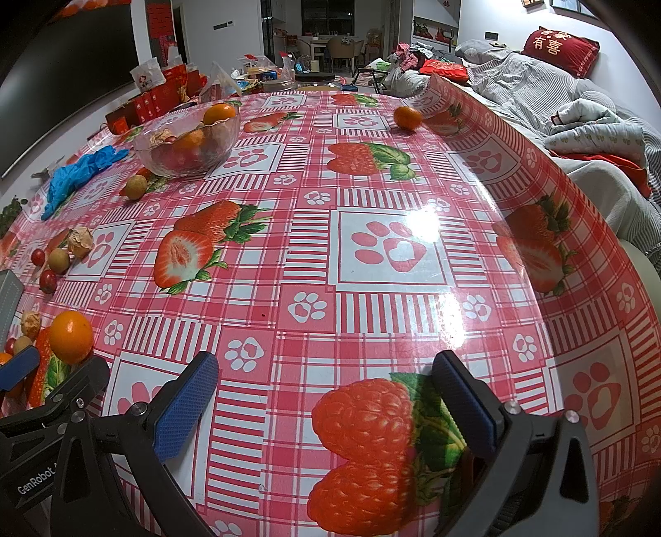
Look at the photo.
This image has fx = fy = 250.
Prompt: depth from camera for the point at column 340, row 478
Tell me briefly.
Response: Estimated at 0.083 m.

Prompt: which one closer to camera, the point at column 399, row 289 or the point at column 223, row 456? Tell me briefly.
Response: the point at column 223, row 456

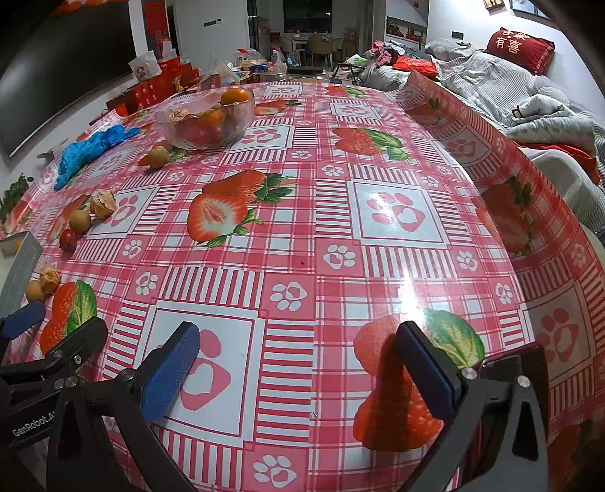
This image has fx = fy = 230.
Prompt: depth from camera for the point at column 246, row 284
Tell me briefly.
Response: Estimated at 0.132 m.

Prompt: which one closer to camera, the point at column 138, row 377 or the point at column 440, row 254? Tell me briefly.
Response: the point at column 138, row 377

